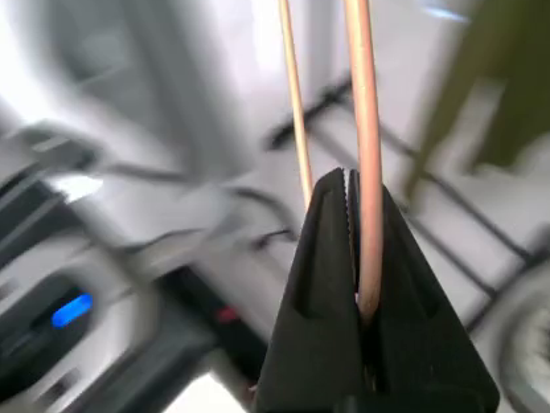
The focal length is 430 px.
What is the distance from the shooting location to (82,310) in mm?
411

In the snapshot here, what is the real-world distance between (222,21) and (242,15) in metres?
0.07

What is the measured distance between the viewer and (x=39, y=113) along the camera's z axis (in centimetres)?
136.7

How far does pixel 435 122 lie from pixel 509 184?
733mm

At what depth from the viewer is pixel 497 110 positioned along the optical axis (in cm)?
58.4

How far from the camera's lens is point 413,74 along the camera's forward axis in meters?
1.35

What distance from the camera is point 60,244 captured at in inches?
16.85

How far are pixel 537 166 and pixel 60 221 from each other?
48.79 inches

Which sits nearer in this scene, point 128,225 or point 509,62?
point 509,62

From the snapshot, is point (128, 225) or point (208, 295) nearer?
point (208, 295)

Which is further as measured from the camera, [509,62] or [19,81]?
[19,81]

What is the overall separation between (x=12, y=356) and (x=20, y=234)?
0.379 feet

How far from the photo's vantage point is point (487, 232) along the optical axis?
1.13 m

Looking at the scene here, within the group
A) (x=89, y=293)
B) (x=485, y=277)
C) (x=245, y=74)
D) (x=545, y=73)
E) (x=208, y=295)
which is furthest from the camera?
(x=245, y=74)

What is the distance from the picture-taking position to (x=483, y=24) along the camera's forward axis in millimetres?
439

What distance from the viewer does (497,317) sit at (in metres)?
1.04

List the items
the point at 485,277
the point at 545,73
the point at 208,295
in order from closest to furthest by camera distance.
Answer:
1. the point at 545,73
2. the point at 208,295
3. the point at 485,277

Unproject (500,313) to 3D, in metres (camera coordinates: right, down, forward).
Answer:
(0.573, 0.271, 1.046)

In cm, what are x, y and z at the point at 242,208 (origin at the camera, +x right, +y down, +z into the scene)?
(-8.7, 0.5, 121.4)

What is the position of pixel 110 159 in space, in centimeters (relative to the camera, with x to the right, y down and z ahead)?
(-47.6, -13.8, 129.3)

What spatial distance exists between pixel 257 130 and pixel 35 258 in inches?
37.33

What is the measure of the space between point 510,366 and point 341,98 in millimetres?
865

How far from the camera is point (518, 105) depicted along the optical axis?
1.863 ft
